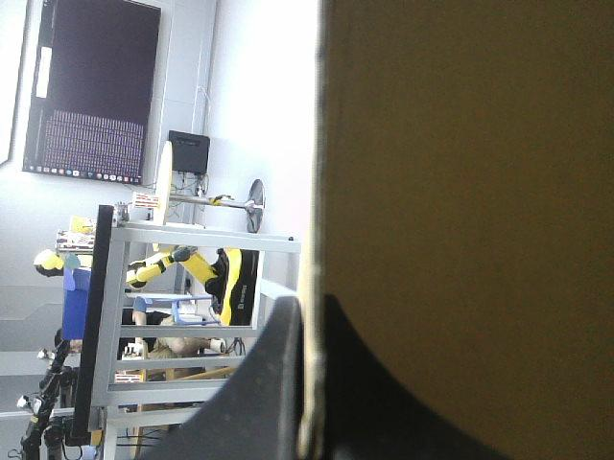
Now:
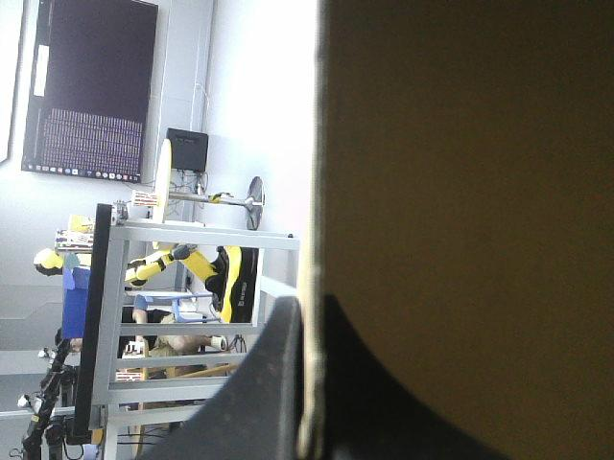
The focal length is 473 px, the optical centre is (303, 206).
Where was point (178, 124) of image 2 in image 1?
[180, 126]
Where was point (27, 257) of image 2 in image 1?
[27, 258]
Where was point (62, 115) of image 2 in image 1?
[64, 116]
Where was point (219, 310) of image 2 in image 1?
[218, 312]
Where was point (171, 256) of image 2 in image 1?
[171, 258]
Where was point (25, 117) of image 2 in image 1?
[27, 118]
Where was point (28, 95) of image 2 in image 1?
[30, 96]
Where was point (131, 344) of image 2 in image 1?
[131, 346]
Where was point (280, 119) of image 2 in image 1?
[281, 122]
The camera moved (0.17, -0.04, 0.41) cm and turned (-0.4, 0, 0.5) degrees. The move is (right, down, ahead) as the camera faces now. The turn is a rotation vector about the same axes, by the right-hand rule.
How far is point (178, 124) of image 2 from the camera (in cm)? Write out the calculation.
Match in image 1: (180, 126)
Lens distortion: small
Corrected for the turn = (180, 126) rotated by (0.4, 0, -0.5) degrees = (179, 124)
Parallax in x = 179 - 178 = 1 px, too small to triangulate
Depth: about 540.6 cm
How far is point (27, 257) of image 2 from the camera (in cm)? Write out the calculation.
Match in image 1: (27, 258)
Lens distortion: small
Corrected for the turn = (27, 258) rotated by (0.4, 0, -0.5) degrees = (28, 257)
Parallax in x = 28 - 27 = 1 px, too small to triangulate
Depth: about 491.0 cm
